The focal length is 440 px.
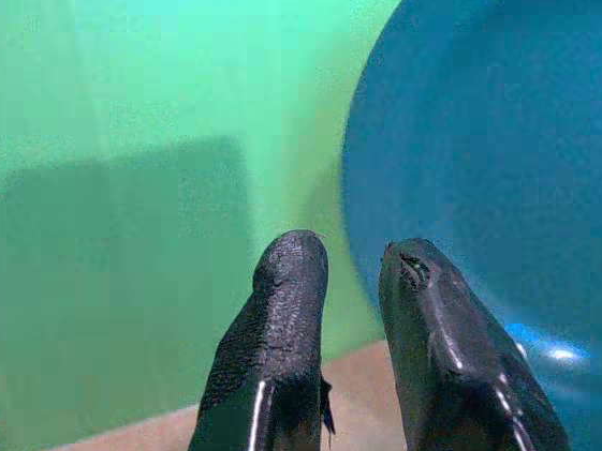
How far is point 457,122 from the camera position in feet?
0.671

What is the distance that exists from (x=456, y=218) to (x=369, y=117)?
0.223 ft

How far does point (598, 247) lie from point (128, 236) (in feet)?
0.866

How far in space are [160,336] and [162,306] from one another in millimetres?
24

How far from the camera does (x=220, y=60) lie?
265mm

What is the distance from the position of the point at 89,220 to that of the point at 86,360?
0.102 meters

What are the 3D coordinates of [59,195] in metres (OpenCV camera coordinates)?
(-0.141, -0.018, 0.261)

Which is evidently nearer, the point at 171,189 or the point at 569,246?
the point at 569,246

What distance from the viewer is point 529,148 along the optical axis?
0.198 metres

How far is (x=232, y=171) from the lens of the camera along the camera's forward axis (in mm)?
294

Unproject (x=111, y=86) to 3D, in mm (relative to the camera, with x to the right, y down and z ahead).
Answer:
(-107, -79, 249)

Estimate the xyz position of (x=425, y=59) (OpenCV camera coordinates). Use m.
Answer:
(0.056, -0.075, 0.192)

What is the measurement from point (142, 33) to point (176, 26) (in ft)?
0.063

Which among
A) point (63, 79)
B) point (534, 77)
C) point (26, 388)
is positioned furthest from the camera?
point (26, 388)

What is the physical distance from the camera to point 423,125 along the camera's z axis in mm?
207

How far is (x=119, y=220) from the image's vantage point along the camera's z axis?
0.279 metres

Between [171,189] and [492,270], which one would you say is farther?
[171,189]

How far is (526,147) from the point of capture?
0.199 m

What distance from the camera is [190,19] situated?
25.0 cm

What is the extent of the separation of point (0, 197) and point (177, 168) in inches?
3.82

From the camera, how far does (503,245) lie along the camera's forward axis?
21.3 centimetres

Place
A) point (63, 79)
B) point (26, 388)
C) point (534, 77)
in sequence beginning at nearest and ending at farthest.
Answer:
point (534, 77), point (63, 79), point (26, 388)

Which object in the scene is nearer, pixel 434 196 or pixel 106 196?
pixel 434 196
